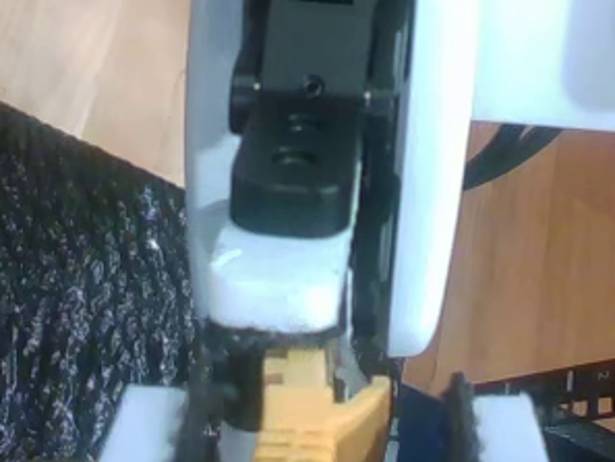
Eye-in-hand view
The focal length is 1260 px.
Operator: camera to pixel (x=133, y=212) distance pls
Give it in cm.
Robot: The camera is 55.3 centimetres from pixel (x=133, y=212).
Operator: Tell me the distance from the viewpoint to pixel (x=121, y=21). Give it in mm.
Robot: 692 millimetres or so.
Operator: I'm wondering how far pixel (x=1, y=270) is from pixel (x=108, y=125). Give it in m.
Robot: I get 0.177 metres.
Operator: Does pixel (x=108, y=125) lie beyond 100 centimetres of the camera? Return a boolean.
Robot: False
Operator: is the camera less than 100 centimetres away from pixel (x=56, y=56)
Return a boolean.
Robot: True
